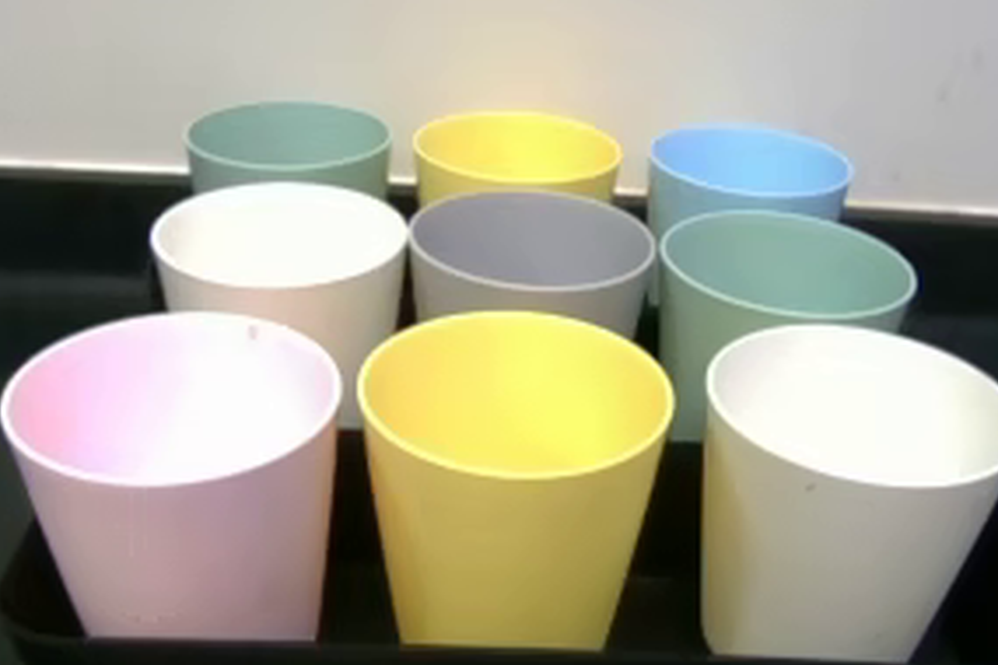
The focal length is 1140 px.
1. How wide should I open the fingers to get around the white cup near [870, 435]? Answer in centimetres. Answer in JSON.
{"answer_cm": 6.9}
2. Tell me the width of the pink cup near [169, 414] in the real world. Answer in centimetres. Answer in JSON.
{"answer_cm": 6.7}
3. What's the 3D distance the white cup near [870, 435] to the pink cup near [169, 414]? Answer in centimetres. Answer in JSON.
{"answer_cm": 19.2}
